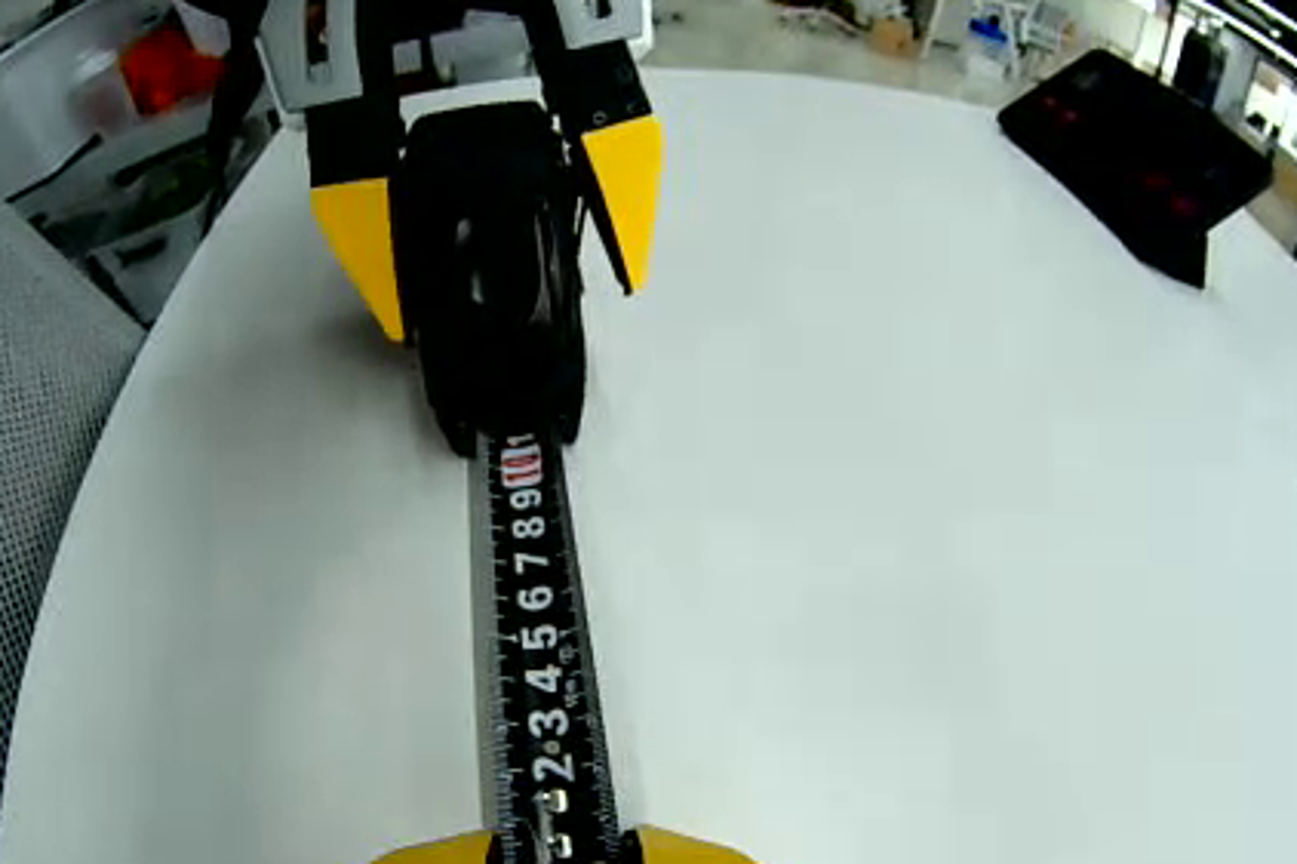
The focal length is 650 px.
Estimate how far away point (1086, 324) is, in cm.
22.3
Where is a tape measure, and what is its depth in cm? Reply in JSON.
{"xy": [539, 690], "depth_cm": 13.5}
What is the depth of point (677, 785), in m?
0.134
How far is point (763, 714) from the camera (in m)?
0.142
